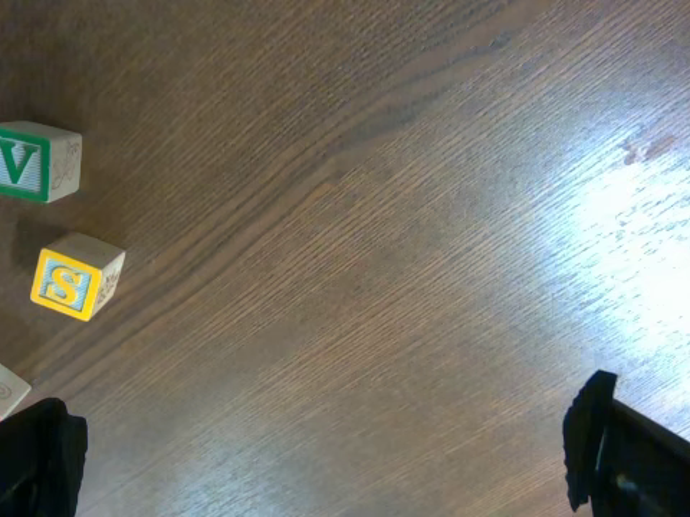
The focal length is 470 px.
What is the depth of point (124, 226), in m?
0.247
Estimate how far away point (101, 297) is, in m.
0.237
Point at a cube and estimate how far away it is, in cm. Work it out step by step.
Pixel: (79, 266)
Edges: (39, 262), (115, 288)
Apparent size = sqrt((115 - 39)^2 + (288 - 262)^2) = 80 px
Actual size: about 3.8 cm
Distance = focal length * actual size / apparent size = 470 * 3.8 / 80 = 22.3 cm
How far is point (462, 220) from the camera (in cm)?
24.0
